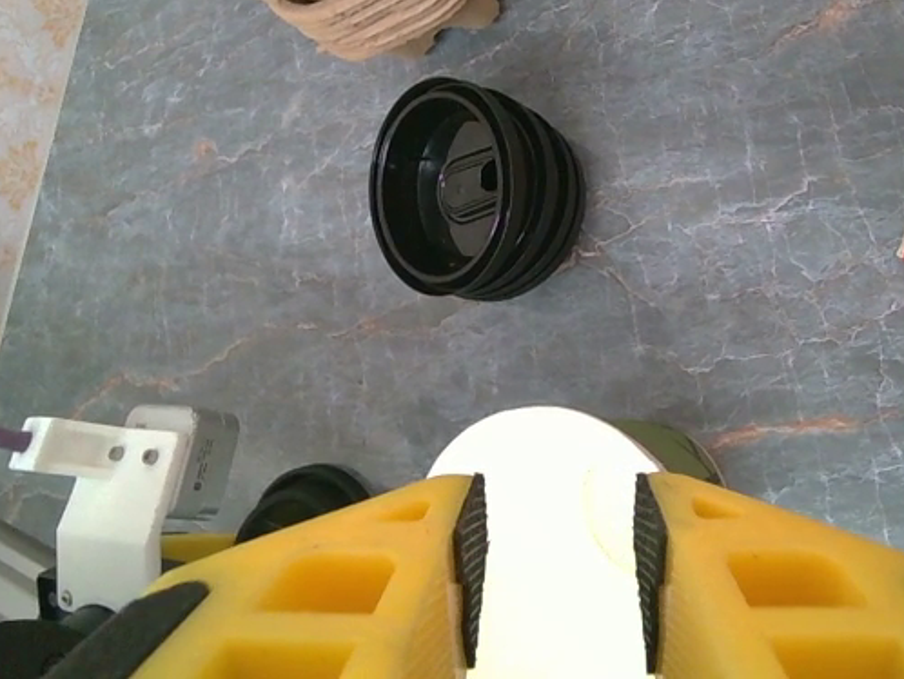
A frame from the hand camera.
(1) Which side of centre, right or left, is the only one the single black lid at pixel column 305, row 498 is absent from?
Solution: right
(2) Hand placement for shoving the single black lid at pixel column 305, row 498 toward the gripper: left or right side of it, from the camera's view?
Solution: left
